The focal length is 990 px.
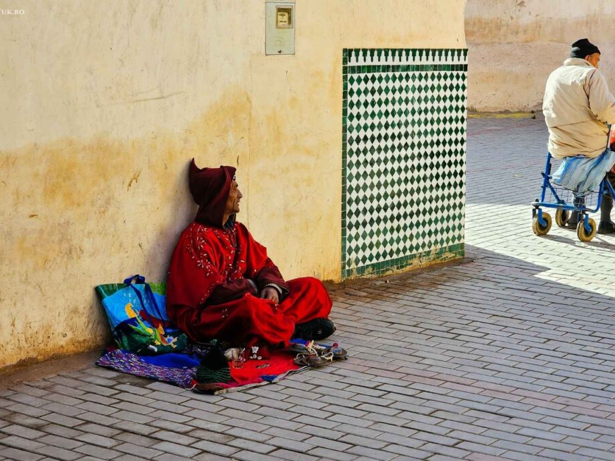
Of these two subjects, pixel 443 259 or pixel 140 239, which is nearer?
pixel 140 239

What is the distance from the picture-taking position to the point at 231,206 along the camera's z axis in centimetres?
612

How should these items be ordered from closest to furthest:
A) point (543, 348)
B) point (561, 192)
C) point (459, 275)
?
point (543, 348) → point (459, 275) → point (561, 192)

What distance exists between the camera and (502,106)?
19526 mm

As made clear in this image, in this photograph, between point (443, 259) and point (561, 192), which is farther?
point (561, 192)

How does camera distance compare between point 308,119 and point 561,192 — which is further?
point 561,192

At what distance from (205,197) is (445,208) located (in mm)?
2881

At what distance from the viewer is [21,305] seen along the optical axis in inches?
218

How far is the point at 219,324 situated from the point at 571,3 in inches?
611

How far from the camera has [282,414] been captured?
5.06 m

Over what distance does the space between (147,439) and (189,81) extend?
2498mm

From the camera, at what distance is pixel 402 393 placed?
213 inches

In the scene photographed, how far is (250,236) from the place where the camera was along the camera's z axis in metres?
6.38

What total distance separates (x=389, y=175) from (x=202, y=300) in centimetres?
245

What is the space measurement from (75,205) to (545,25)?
50.3 ft

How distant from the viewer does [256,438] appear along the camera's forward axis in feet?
15.5

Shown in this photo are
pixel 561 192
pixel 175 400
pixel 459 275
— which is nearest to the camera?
pixel 175 400

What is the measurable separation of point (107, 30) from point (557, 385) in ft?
10.8

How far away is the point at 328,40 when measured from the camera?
7.28 meters

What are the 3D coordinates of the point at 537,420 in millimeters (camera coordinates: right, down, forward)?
(1170, 970, 5023)

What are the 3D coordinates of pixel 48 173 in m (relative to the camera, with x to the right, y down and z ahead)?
(-1.46, -0.32, 5.59)

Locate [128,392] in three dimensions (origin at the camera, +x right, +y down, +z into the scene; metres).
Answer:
(-0.96, 0.87, 5.32)

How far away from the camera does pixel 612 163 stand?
30.5 feet
